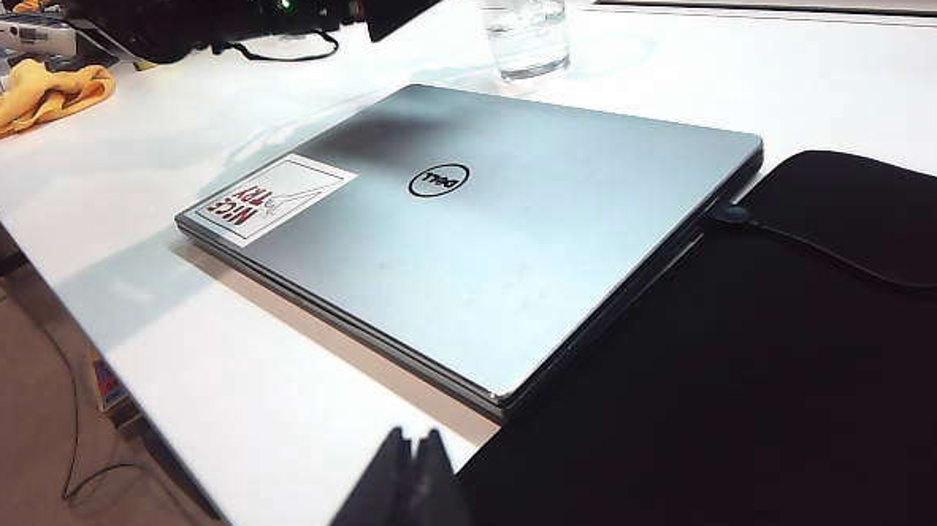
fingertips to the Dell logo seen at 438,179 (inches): 14.3
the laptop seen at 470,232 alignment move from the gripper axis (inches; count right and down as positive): -0.2, 5.9
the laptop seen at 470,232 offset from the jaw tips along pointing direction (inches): 10.1
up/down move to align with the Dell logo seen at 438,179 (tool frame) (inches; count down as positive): 6.2
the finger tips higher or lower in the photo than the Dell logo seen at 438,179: lower
